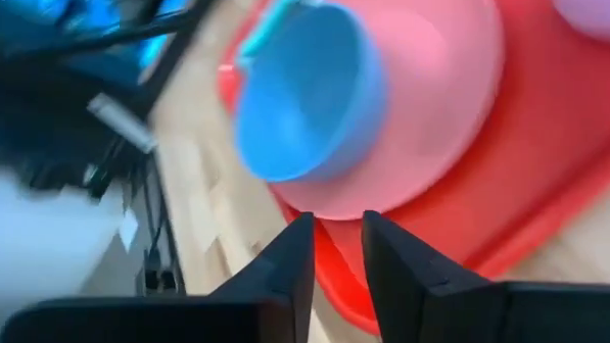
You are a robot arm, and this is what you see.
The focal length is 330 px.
Which is more close to camera, the surface at (171, 161) or the surface at (338, 155)? -> the surface at (338, 155)
I'd like the distance from the camera to the surface at (570, 175). [cm] -> 18.1 cm
Which is nearest the camera out of the surface at (191, 164) and the surface at (266, 227)? -> the surface at (266, 227)
the depth at the surface at (266, 65) (cm)? -> 32.4 cm
In this picture, how far from the camera is the surface at (447, 267) (cm)? -> 6.7 cm
